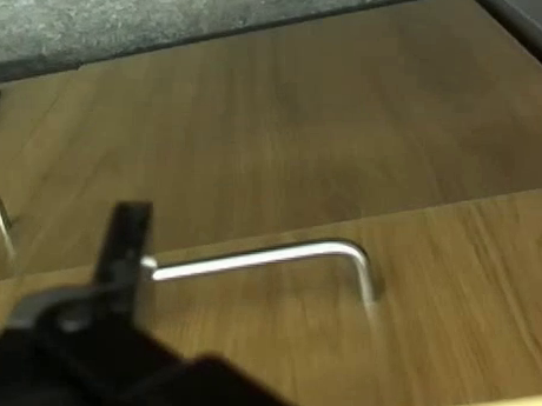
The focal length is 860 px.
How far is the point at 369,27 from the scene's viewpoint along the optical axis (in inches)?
35.80

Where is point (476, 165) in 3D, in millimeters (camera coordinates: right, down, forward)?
(129, -25, 555)

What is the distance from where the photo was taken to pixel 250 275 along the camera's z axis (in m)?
0.42

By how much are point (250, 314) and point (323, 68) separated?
0.45 m

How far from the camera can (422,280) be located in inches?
15.52

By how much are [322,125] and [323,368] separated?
1.130 ft

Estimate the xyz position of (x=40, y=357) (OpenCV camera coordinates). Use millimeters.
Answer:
(-30, 20, 111)

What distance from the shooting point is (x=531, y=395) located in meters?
0.32

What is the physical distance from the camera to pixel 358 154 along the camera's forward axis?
0.61 meters

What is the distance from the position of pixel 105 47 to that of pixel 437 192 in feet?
2.30

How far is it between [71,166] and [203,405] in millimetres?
628

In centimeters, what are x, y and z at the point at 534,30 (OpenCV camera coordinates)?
(22.5, -15.0, 74.9)

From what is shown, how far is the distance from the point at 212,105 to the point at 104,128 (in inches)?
3.98

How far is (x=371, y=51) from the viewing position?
2.706 feet

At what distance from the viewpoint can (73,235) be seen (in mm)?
573

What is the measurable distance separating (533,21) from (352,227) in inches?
15.32

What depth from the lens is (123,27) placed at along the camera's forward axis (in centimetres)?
111.1

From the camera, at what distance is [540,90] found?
646 millimetres
